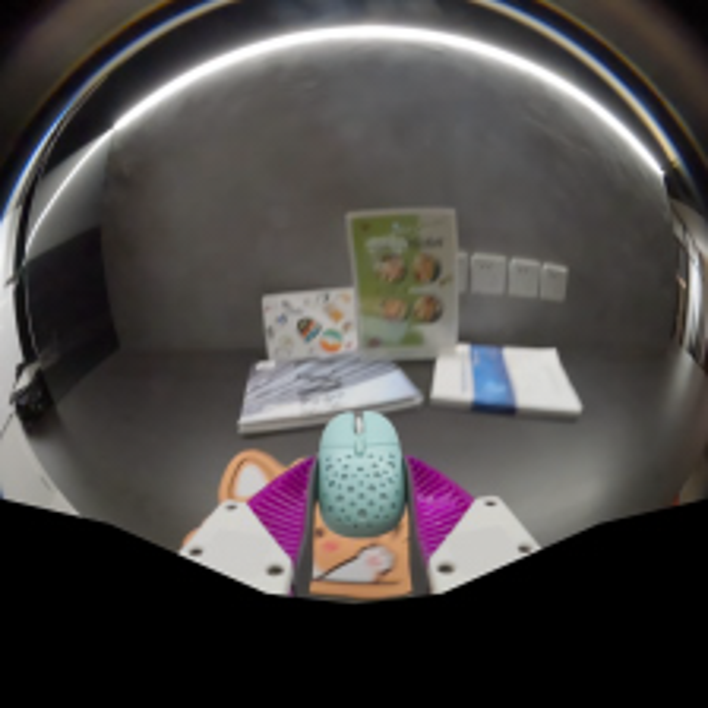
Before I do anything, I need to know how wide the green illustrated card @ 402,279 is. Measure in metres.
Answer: Measured across, the green illustrated card @ 402,279 comes to 0.206 m.
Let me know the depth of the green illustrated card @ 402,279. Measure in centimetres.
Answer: The green illustrated card @ 402,279 appears at a camera distance of 53.2 cm.
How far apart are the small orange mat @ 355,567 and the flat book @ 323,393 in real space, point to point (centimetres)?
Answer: The direct distance between the small orange mat @ 355,567 and the flat book @ 323,393 works out to 31.5 cm.
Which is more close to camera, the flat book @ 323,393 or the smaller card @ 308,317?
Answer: Of the two, the flat book @ 323,393 and the smaller card @ 308,317, the one nearest the camera is the flat book.
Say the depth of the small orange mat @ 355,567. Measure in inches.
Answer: The range from the camera to the small orange mat @ 355,567 is 8.3 in.
